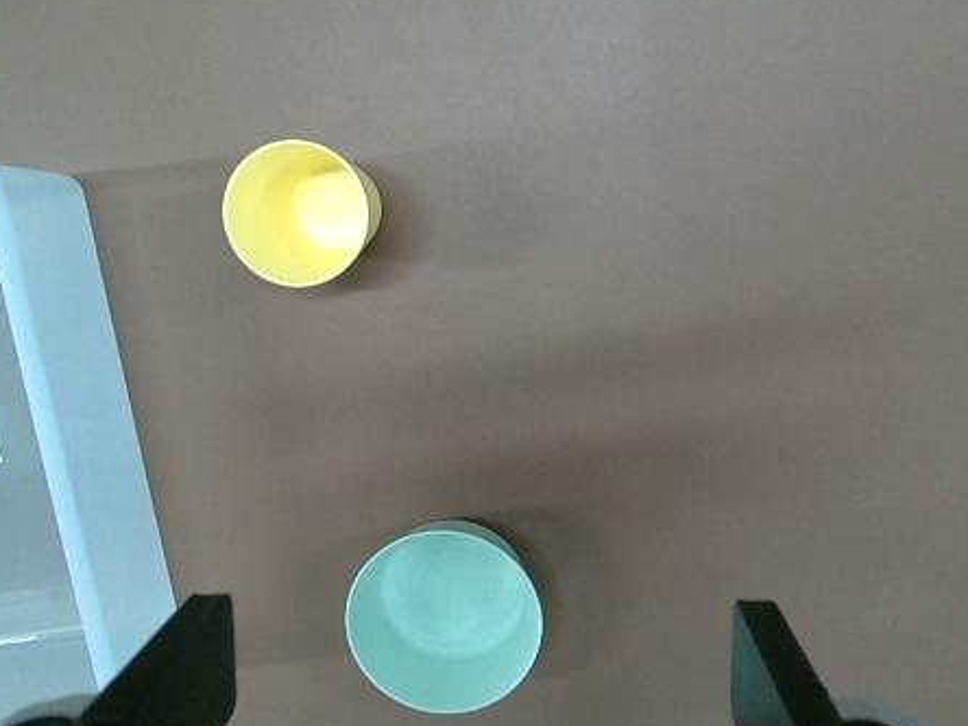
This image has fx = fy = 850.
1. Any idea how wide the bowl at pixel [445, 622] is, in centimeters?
~12.1 cm
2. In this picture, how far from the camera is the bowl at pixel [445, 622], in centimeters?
~56.5 cm
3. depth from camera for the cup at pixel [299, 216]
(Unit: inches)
~20.5 in
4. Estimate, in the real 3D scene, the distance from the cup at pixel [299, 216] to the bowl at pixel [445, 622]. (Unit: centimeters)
~28.4 cm
